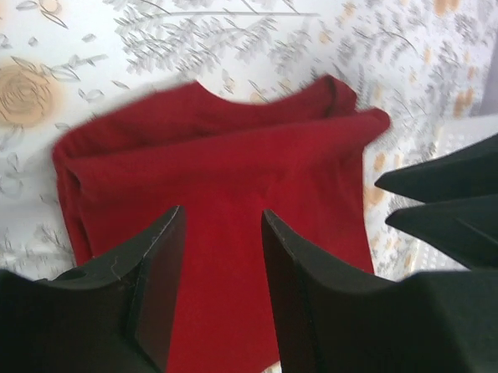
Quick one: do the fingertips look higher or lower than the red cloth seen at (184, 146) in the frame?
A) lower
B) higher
A) lower
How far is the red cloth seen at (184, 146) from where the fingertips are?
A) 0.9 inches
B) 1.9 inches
B) 1.9 inches
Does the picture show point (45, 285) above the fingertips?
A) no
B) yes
A) no
